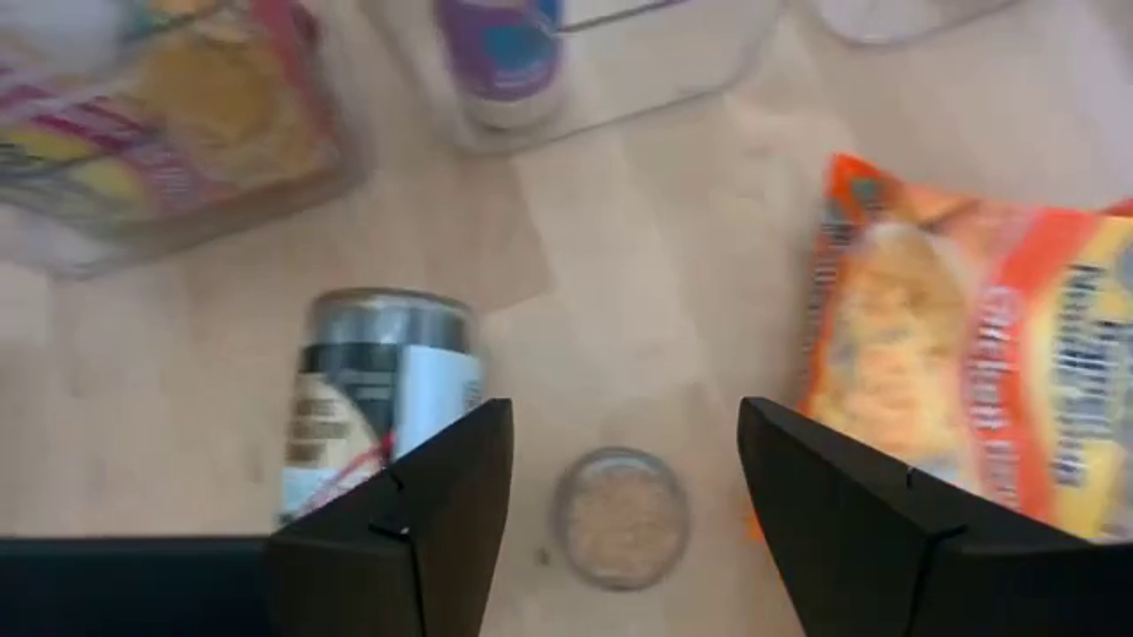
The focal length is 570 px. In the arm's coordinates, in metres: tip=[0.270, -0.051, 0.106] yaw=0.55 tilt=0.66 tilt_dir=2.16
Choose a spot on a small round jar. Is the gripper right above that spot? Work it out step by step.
Small round jar: at (620, 515)
Going straight down, the gripper lands at: (607, 456)
Gap right in the picture ≈ 0.005 m
Gap up in the picture ≈ -0.021 m
Picture right, in the arm's axes = (cos(yaw), sin(yaw)) = (cos(0.55), sin(0.55)) = (0.853, 0.523)
Picture up, in the arm's axes = (-sin(yaw), cos(yaw)) = (-0.523, 0.853)
Move = gap right × picture right + gap up × picture up = 0.005 × (0.853, 0.523) + (-0.021) × (-0.523, 0.853) = (0.015, -0.015) m
New position = tip + move = (0.270, -0.051) + (0.015, -0.015) = (0.285, -0.066) m
Distance to move = √(0.015² + (-0.015)²) = 0.021 m
Lined up (within 0.02 m)? 0.021 ≥ 0.02, so no
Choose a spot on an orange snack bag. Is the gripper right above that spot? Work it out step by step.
Orange snack bag: at (974, 356)
Going straight down, the gripper lands at: (607, 456)
Gap right in the picture ≈ 0.111 m
Gap up in the picture ≈ 0.027 m
Picture right, in the arm's axes = (cos(yaw), sin(yaw)) = (cos(0.55), sin(0.55)) = (0.853, 0.523)
Picture up, in the arm's axes = (-sin(yaw), cos(yaw)) = (-0.523, 0.853)
Move = gap right × picture right + gap up × picture up = 0.111 × (0.853, 0.523) + 0.027 × (-0.523, 0.853) = (0.081, 0.081) m
New position = tip + move = (0.270, -0.051) + (0.081, 0.081) = (0.351, 0.030) m
Distance to move = √(0.081² + 0.081²) = 0.115 m
Lined up (within 0.02 m)? 0.115 ≥ 0.02, so no
